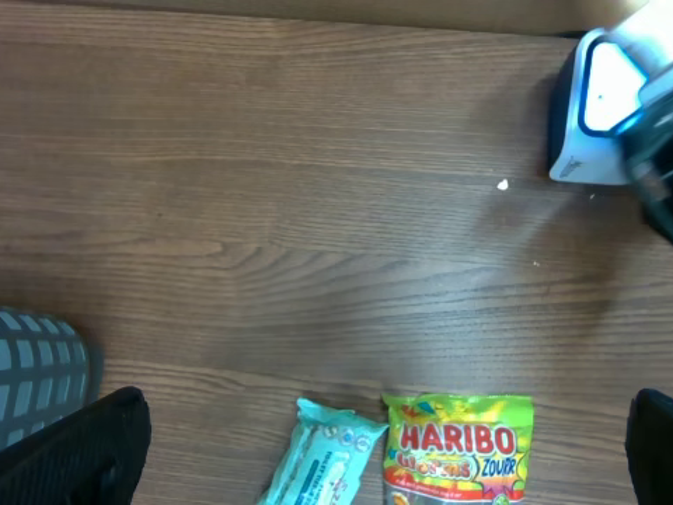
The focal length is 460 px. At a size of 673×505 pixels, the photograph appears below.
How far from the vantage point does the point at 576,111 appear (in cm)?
38.3

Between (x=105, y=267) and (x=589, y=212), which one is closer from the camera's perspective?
(x=589, y=212)

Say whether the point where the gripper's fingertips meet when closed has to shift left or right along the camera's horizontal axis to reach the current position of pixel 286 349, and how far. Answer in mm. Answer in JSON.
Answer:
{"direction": "left", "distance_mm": 56}

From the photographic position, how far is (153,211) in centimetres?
48.8

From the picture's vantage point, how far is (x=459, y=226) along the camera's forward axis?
448 millimetres

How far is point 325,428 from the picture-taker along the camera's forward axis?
1.307 ft

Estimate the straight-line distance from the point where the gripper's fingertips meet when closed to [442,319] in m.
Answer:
0.355

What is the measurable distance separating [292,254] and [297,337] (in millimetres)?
82

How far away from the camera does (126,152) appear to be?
19.79 inches

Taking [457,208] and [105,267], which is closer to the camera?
[457,208]

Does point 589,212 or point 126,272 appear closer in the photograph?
point 589,212

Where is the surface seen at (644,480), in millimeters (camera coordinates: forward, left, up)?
(77, -56, -42)

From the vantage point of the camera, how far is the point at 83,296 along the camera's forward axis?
482mm

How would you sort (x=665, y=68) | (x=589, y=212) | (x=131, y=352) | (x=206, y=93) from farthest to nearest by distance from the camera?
(x=206, y=93) > (x=131, y=352) > (x=589, y=212) > (x=665, y=68)

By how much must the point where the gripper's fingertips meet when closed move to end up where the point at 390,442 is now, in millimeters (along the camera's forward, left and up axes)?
(302, -39, -133)

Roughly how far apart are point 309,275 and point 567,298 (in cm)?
25.5

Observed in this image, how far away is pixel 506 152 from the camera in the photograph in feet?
1.491

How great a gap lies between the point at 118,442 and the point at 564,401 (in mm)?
424

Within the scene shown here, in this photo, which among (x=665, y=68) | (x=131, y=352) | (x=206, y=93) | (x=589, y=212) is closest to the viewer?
(x=665, y=68)

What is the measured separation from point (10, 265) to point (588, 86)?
0.588m

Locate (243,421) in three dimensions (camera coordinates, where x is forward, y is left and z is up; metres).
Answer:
(0.443, 0.088, -0.161)

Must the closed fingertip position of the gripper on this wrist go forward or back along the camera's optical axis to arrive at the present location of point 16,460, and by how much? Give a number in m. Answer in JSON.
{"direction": "back", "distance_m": 0.026}

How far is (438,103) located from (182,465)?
43.8 centimetres

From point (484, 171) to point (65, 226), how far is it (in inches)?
17.15

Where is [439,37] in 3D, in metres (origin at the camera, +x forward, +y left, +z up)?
(0.483, -0.112, 0.233)

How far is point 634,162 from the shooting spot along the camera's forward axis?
25.5 centimetres

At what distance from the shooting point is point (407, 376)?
431 mm
